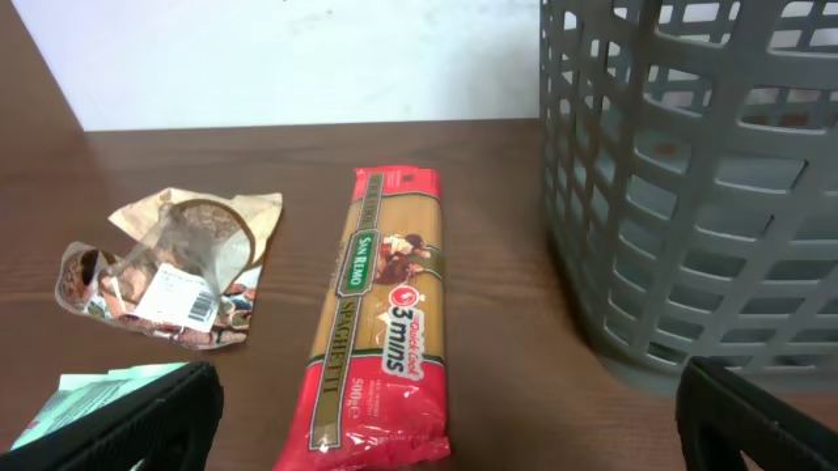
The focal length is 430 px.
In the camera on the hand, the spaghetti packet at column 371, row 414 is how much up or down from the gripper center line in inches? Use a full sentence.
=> The TCP, moving up or down in the tool frame to center on the spaghetti packet at column 371, row 414, needs to go 4.4 in down.
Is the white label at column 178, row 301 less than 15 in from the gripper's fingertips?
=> Yes
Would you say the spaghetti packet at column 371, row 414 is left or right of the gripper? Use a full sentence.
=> The lateral correction needed for the spaghetti packet at column 371, row 414 is to the left.
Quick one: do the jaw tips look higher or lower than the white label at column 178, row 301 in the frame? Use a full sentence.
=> In the frame, the jaw tips appear lower than the white label at column 178, row 301.
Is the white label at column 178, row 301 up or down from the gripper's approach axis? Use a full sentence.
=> For pointing at the white label at column 178, row 301, the required vertical shift in the end effector's frame is down.
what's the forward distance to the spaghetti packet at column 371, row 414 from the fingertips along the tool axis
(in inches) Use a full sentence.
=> Along the tool axis, the spaghetti packet at column 371, row 414 sits beyond the tool tip by 3.6 in.
